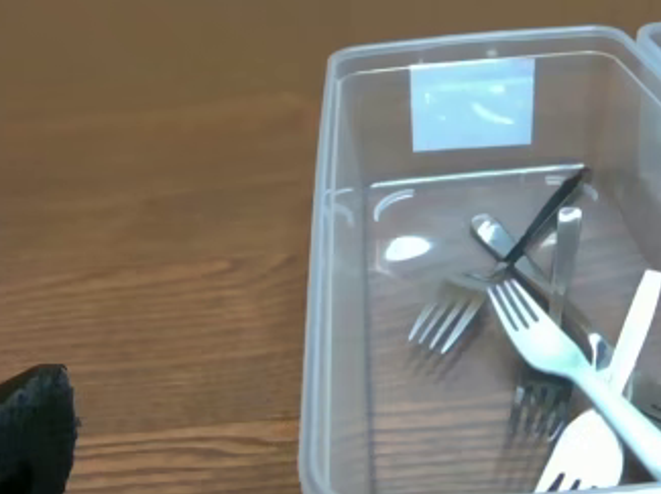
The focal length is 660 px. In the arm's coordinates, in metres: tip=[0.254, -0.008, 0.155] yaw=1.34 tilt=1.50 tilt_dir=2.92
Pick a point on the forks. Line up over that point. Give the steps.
Forks: at (550, 358)
Going straight down, the gripper lands: below the picture
Offset right in the picture ≈ 0.059 m
Offset up in the picture ≈ 0.146 m
Picture right, in the arm's axes = (cos(yaw), sin(yaw)) = (cos(1.34), sin(1.34)) = (0.229, 0.973)
Picture up, in the arm's axes = (-sin(yaw), cos(yaw)) = (-0.973, 0.229)
Move = offset right × picture right + offset up × picture up = 0.059 × (0.229, 0.973) + 0.146 × (-0.973, 0.229) = (-0.129, 0.091) m
Target = tip + move = (0.254, -0.008) + (-0.129, 0.091) = (0.125, 0.083) m
Length of the move = √((-0.129)² + 0.091²) = 0.158 m
Lined up to begin with (within 0.02 m)? 0.158 ≥ 0.02, so no
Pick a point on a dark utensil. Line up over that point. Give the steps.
Dark utensil: at (544, 216)
Going straight down, the gripper lands: below the picture
Offset right in the picture ≈ 0.079 m
Offset up in the picture ≈ 0.272 m
Picture right, in the arm's axes = (cos(yaw), sin(yaw)) = (cos(1.34), sin(1.34)) = (0.229, 0.973)
Picture up, in the arm's axes = (-sin(yaw), cos(yaw)) = (-0.973, 0.229)
Move = offset right × picture right + offset up × picture up = 0.079 × (0.229, 0.973) + 0.272 × (-0.973, 0.229) = (-0.247, 0.139) m
Target = tip + move = (0.254, -0.008) + (-0.247, 0.139) = (0.007, 0.131) m
Length of the move = √((-0.247)² + 0.139²) = 0.283 m
Lined up to begin with (within 0.02 m)? 0.283 ≥ 0.02, so no
